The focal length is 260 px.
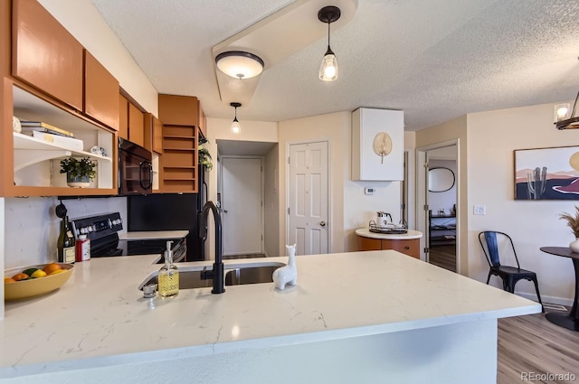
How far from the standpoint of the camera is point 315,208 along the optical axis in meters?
3.65

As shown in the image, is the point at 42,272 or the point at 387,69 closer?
the point at 42,272

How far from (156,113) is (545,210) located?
15.3 feet

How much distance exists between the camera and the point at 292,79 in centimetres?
240

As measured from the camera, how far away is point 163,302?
100 centimetres

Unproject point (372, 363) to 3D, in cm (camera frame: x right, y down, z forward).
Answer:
(34, 71, 106)

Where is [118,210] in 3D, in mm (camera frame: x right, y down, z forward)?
(-1701, 181, 2568)

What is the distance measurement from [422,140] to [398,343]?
404cm

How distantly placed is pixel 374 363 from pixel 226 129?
3451mm

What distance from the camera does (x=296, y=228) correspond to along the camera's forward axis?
3.82 meters

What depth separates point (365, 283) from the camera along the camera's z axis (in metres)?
1.21

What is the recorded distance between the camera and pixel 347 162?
3.44 meters

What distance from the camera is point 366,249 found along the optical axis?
10.0 feet

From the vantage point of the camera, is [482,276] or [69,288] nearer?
[69,288]

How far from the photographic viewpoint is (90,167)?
4.41 feet

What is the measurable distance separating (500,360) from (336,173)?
2381 mm

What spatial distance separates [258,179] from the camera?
5.37 metres

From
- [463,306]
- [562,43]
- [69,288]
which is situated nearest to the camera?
[463,306]

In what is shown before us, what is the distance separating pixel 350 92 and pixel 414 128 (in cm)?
217

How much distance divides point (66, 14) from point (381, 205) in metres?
3.44

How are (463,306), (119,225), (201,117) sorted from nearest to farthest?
(463,306), (119,225), (201,117)

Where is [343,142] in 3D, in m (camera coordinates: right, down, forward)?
(0.72, -0.66, 3.42)

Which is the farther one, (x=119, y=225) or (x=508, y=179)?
(x=508, y=179)
